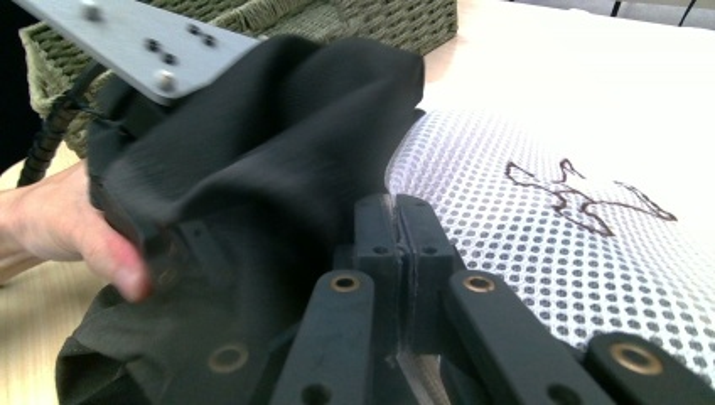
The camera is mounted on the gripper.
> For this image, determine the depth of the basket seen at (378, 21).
337 mm
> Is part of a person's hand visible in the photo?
Yes, part of a person's hand is visible at the left side.
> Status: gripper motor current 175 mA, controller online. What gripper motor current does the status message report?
The status message reports a gripper motor current of 175 mA.
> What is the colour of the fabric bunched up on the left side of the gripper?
Black or very dark grey
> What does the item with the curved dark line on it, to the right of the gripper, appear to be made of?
It appears to be made of a mesh fabric.
